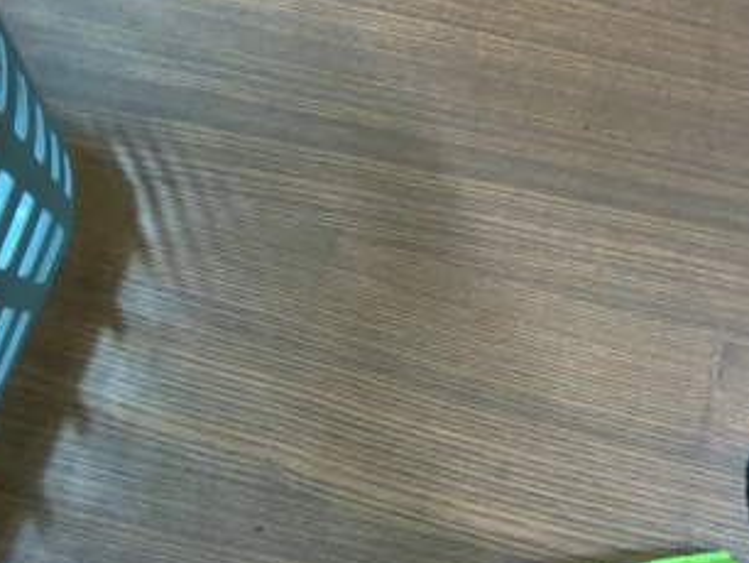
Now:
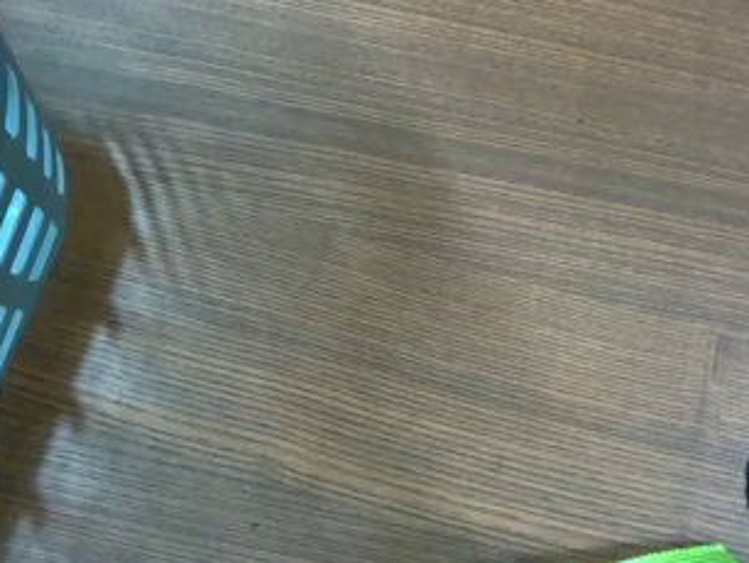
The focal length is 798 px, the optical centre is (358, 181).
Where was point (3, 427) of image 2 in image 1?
[8, 429]
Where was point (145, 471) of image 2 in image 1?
[150, 474]
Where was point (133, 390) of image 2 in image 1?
[138, 393]
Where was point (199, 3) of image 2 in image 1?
[207, 8]
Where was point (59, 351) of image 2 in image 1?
[65, 353]
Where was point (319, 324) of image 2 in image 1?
[324, 328]
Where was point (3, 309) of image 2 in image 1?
[10, 311]
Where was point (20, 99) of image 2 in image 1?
[29, 102]
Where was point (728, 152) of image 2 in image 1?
[734, 159]
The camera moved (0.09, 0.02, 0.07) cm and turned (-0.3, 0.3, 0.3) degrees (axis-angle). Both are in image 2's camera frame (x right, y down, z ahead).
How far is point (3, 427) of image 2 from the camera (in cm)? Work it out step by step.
Match in image 1: (8, 429)
Lens distortion: small
Without the rotation = (8, 429) rotated by (0.3, -0.3, -0.3) degrees = (5, 427)
Parallax in x = 5 − 3 = 2 px, too small to triangulate
Estimated depth ≈ 30.4 cm
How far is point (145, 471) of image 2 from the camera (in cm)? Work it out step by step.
Match in image 1: (150, 474)
Lens distortion: small
Without the rotation = (150, 474) rotated by (0.3, -0.3, -0.3) degrees = (147, 471)
Parallax in x = 147 − 145 = 2 px, too small to triangulate
Estimated depth ≈ 30.3 cm
